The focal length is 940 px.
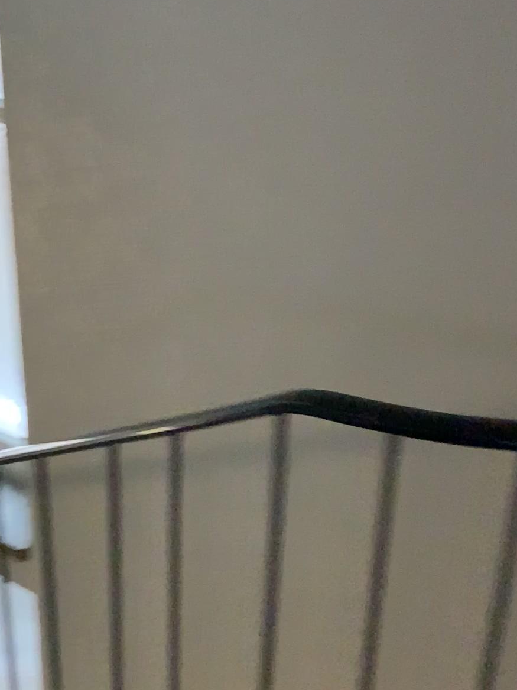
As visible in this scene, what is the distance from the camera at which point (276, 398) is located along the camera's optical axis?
1321 millimetres

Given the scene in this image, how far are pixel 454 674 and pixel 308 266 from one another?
29.8 inches

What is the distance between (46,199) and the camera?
5.88 ft

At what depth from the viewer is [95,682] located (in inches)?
86.6

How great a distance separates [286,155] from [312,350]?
32 cm

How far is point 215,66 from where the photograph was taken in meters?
1.47

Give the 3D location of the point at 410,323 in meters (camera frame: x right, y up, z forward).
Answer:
(0.23, 0.03, 1.45)

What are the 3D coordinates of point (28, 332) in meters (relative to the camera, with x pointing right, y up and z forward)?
(-0.47, 0.03, 1.93)

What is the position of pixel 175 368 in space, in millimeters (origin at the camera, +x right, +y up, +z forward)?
(-154, -42, 1740)

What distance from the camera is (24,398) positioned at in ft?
6.58

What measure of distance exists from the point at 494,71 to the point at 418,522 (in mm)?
721

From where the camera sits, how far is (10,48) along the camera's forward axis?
1.71 metres

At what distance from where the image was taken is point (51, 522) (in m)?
2.09

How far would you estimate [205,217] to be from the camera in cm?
158

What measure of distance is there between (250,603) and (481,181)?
100 centimetres

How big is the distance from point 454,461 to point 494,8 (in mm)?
674

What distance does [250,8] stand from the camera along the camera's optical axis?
140 cm

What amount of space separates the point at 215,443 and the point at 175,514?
0.60 feet
